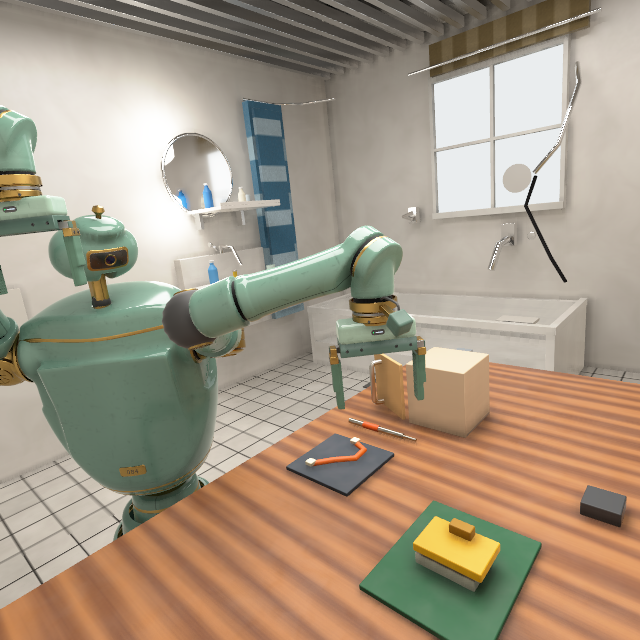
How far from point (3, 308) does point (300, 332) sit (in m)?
2.445

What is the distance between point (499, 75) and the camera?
3.179 m

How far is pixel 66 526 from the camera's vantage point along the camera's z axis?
6.745 ft

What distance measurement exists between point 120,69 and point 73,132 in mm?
560

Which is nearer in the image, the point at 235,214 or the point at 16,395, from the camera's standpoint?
the point at 16,395

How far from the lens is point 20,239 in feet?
8.103

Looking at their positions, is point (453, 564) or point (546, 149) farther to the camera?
point (546, 149)

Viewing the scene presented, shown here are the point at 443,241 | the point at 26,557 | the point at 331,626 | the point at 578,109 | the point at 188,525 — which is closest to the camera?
the point at 331,626

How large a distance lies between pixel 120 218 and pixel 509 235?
9.388 ft

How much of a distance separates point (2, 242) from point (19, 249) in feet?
0.283

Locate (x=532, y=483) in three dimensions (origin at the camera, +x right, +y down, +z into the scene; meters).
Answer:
(0.352, 0.271, 0.707)

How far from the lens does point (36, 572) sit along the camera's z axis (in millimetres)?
1785

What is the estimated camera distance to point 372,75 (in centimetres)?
387.1

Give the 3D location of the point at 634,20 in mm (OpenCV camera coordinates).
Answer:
(1939, -1847, 2632)

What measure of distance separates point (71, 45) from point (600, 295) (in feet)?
12.712

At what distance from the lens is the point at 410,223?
3.877 m

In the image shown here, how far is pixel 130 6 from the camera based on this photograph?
2566 millimetres

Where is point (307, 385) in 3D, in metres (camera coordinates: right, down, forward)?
(-0.102, 0.535, 3.485)

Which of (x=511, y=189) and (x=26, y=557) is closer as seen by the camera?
(x=26, y=557)

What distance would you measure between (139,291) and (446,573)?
2.696ft

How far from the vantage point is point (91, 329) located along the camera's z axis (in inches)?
34.96

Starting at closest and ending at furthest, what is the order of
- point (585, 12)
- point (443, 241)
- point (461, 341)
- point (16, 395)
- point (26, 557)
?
1. point (26, 557)
2. point (16, 395)
3. point (585, 12)
4. point (461, 341)
5. point (443, 241)

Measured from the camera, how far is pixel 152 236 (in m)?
3.051
